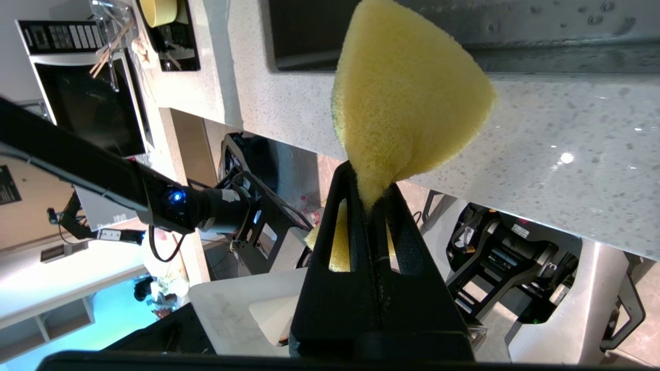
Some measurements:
The spot at column 206, row 82 appears at a camera distance of 0.69 metres.
Looking through the camera, the spot at column 91, row 32 is about 1.09 metres away.
Between the spot at column 236, row 340 and the spot at column 84, row 309, the lens is nearest to the spot at column 236, row 340.
The photo places the spot at column 53, row 267 at a depth of 2.85 metres.
